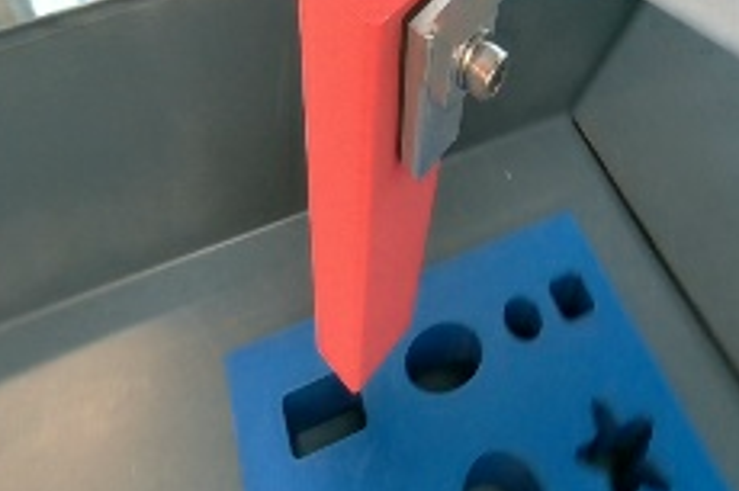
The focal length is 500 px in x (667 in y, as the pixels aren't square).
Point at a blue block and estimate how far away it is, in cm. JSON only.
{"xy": [522, 380], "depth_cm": 27.5}
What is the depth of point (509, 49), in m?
0.386
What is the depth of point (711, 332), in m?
0.330
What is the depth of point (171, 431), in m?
0.320
